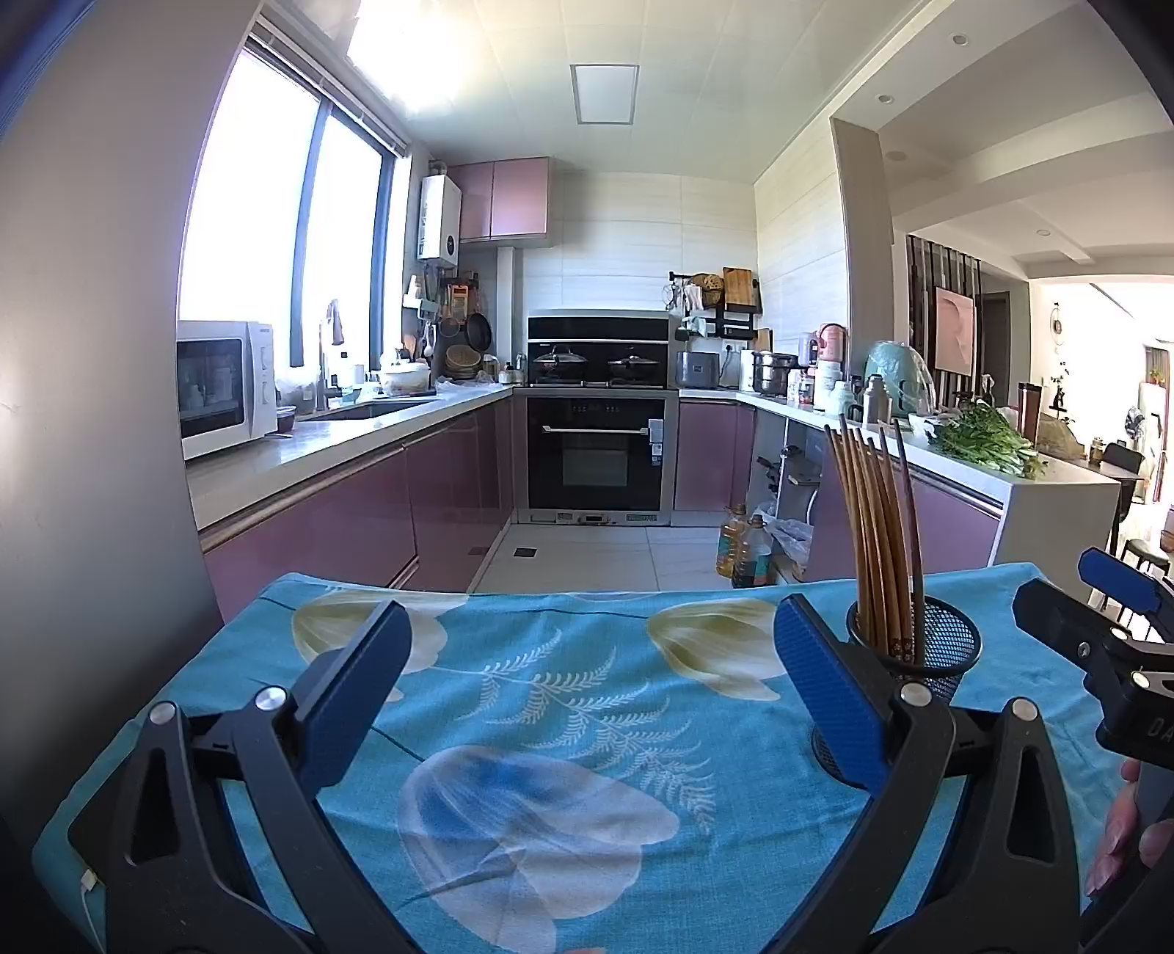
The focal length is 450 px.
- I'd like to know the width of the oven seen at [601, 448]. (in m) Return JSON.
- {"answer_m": 0.850}
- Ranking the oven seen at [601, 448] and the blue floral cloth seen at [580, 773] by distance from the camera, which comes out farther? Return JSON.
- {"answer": "oven"}
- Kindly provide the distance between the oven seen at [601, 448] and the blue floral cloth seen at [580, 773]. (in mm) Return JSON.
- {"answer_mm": 2301}
